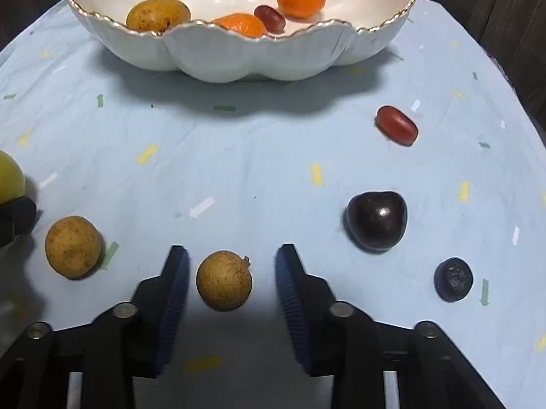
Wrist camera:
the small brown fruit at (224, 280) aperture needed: 2.1 centimetres.
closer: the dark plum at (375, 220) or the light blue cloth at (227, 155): The dark plum.
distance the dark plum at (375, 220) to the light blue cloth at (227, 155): 8.4 centimetres.
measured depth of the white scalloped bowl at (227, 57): 14.2 centimetres.
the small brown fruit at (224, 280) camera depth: 10.6 centimetres.
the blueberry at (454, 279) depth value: 10.6 centimetres.
